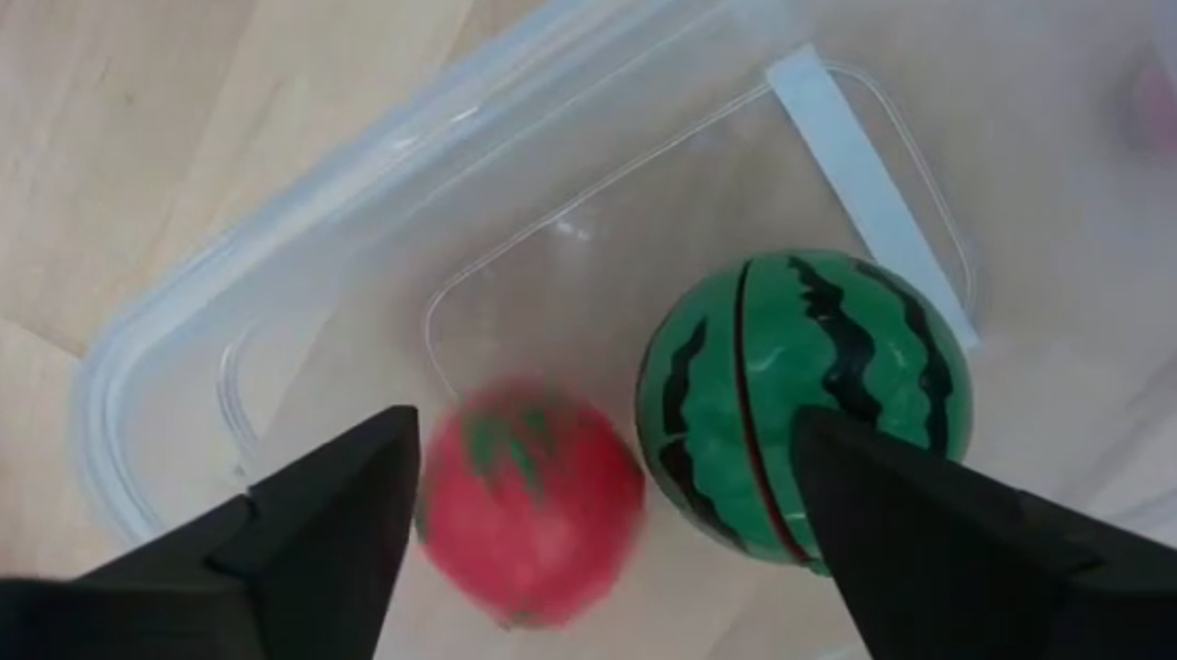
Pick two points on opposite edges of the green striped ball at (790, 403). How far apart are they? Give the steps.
Real size ≈ 5.6 cm
Opposite edges: (677, 504), (917, 292)
Apparent size = sqrt((917 - 677)^2 + (504 - 292)^2) = 320 px
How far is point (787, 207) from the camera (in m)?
0.16
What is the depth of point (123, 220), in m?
0.18
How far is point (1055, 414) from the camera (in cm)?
16.7
